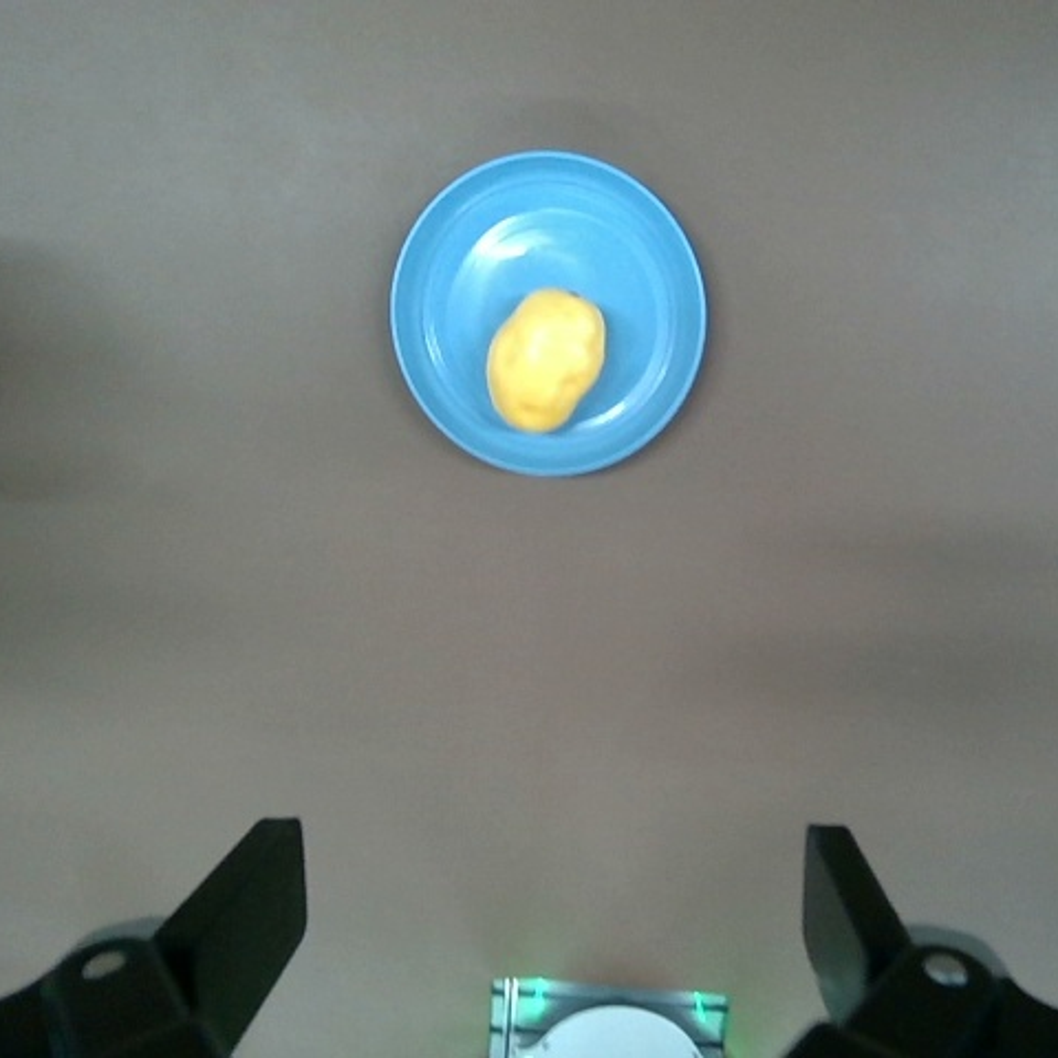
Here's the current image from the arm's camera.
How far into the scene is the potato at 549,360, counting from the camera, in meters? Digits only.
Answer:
0.521
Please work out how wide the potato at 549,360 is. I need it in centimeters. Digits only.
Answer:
6.6
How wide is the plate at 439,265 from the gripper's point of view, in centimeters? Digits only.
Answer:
20.3
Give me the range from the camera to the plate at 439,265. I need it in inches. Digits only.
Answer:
21.5
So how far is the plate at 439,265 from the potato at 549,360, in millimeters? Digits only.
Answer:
101
